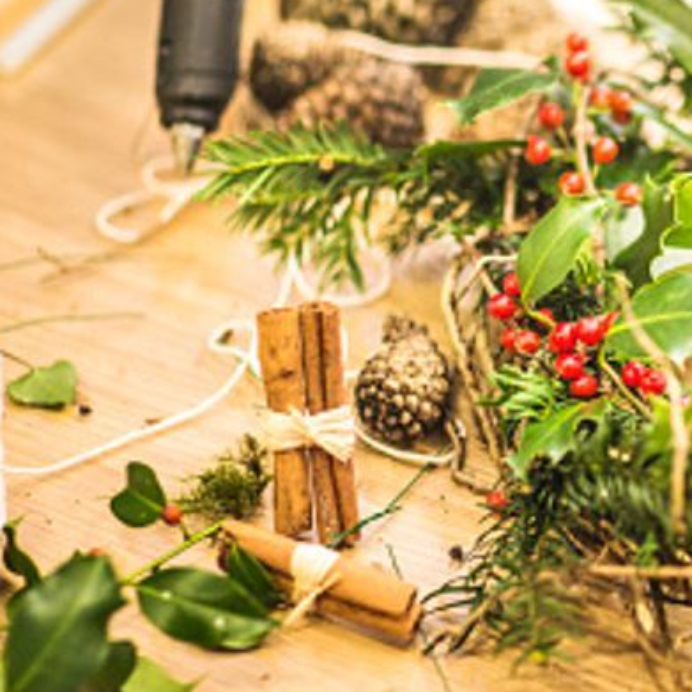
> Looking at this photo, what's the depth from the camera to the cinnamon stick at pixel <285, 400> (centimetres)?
about 87.0 centimetres
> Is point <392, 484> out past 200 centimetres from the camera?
no
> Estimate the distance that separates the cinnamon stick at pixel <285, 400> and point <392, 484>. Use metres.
about 0.064 metres
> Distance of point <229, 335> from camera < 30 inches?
no
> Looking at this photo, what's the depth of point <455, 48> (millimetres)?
about 1117 millimetres
